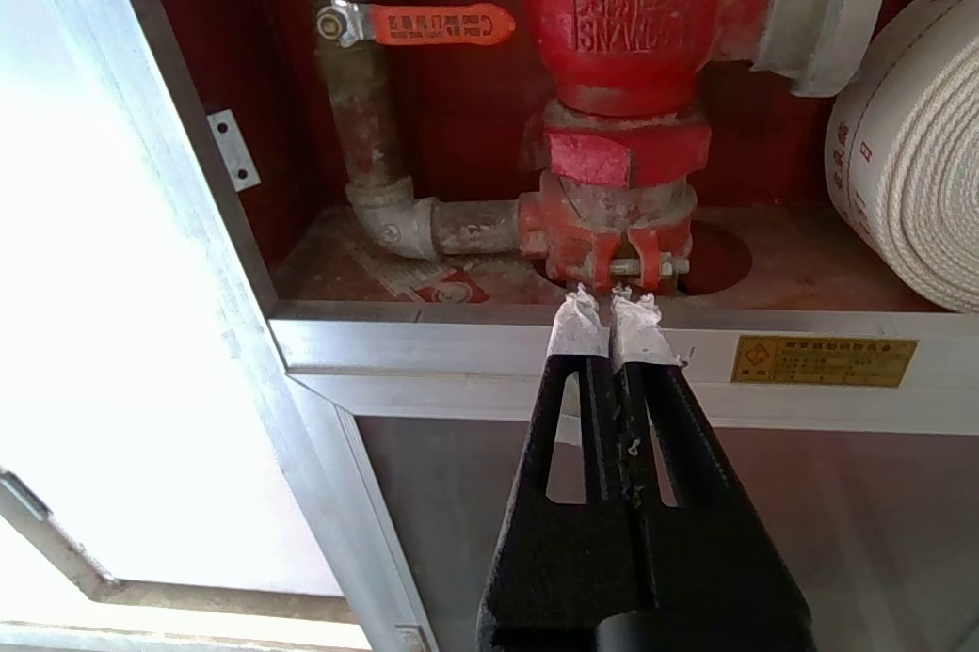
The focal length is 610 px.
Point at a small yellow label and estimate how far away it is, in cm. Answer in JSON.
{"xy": [821, 360], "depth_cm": 33.2}
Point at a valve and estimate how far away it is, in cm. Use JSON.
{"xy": [444, 29], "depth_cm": 28.5}
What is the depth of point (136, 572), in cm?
104.6
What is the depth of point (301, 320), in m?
0.350
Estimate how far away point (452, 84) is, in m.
0.418
